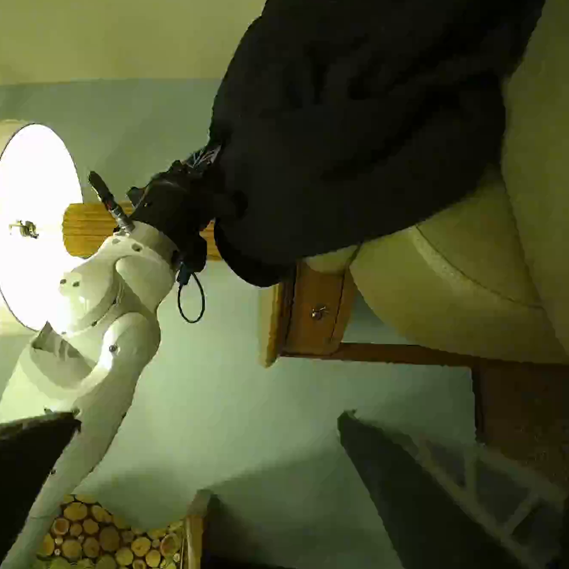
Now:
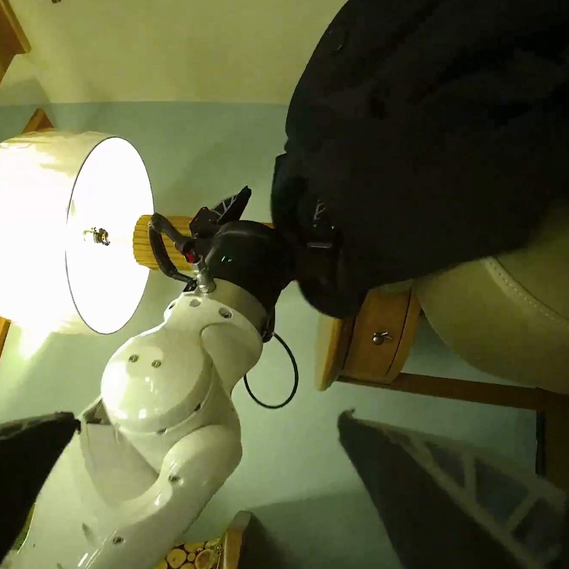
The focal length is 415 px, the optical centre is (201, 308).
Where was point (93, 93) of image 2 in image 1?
[7, 76]
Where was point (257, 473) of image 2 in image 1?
[211, 449]
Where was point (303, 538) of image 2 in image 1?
[261, 509]
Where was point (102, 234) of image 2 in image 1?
[29, 226]
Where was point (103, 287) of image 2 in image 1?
[34, 282]
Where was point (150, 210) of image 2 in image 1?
[78, 198]
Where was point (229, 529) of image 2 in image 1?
[190, 515]
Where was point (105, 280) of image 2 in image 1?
[35, 275]
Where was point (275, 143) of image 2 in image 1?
[201, 120]
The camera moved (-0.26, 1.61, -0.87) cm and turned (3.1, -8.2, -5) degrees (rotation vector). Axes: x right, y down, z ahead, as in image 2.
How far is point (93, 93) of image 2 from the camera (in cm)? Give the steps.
Match in image 1: (7, 76)
Lens distortion: too large to triangulate
Depth by eye ~ 162.8 cm
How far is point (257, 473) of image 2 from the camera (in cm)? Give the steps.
Match in image 1: (211, 449)
Lens distortion: small
Without the rotation = (211, 449) rotated by (-3.1, 8.2, 5) degrees = (258, 479)
Parallax in y = 479 - 473 = 6 px, too small to triangulate
Depth by eye ~ 106.3 cm
